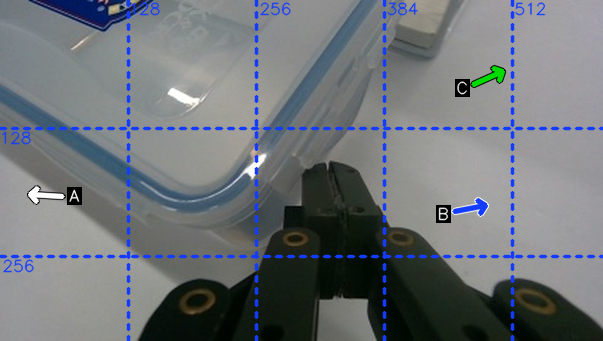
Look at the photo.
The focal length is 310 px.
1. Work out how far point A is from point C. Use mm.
262 mm.
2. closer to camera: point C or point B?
Point B.
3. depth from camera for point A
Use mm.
162 mm.
